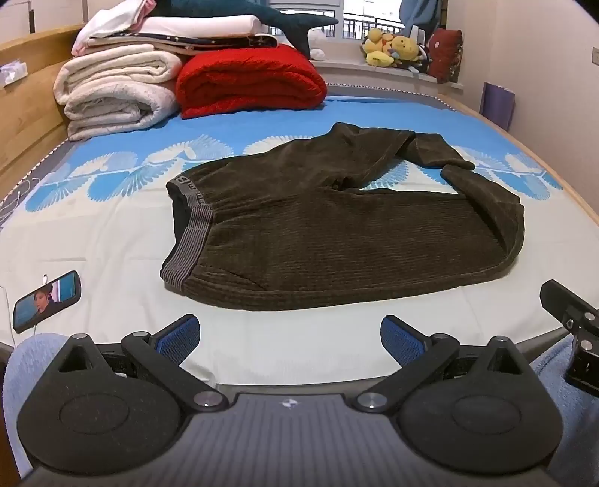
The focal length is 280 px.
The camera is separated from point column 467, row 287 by 38 cm.
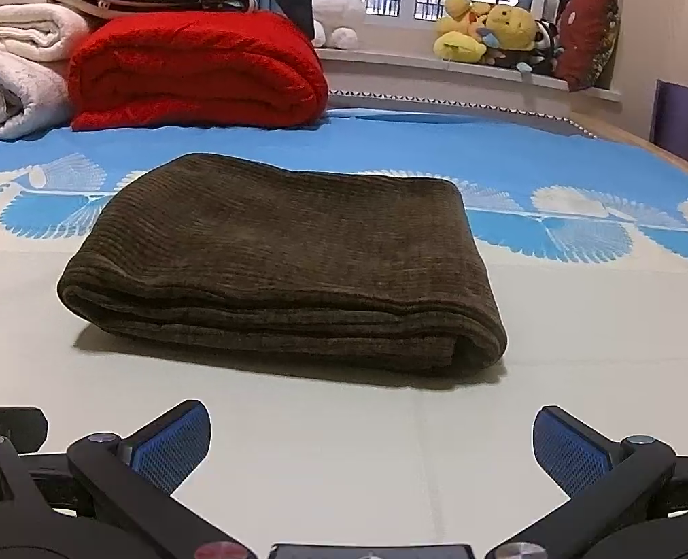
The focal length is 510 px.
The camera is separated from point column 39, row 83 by 94 cm.
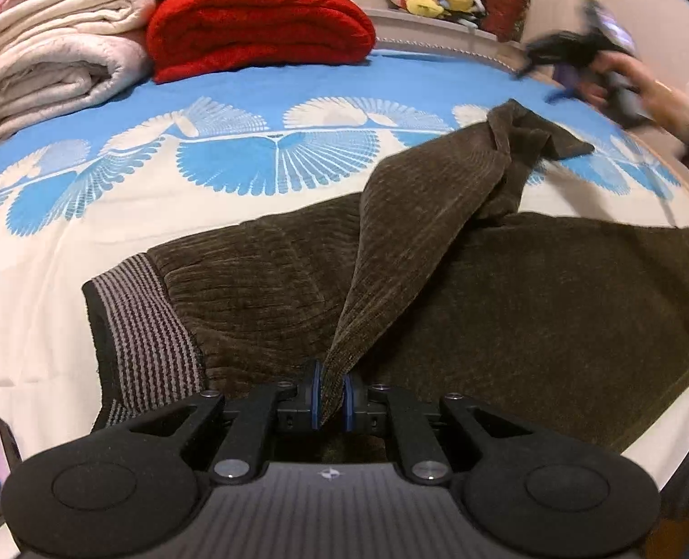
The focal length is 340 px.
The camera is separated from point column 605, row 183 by 49 cm.
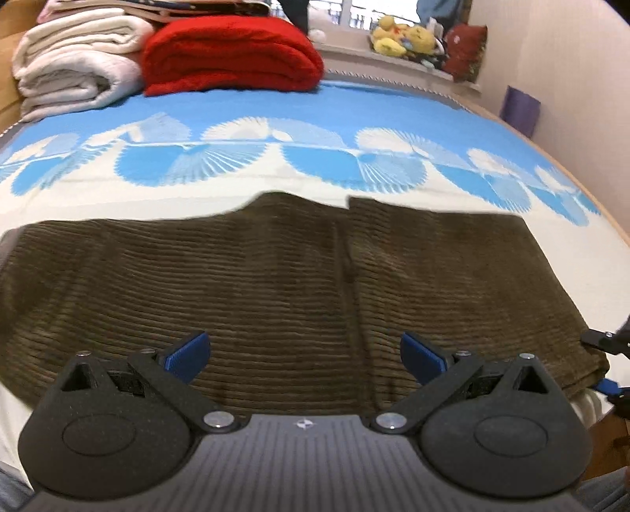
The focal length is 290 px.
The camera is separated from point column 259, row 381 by 19 cm.
